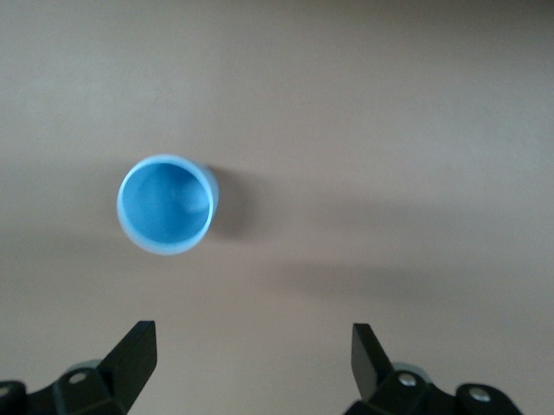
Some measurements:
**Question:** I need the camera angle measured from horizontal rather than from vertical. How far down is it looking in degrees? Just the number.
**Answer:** 80

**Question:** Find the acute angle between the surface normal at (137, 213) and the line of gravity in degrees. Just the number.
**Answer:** 84

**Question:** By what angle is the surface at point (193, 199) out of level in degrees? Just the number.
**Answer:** 3

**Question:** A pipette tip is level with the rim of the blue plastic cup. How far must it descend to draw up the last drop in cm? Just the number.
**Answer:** 10.4

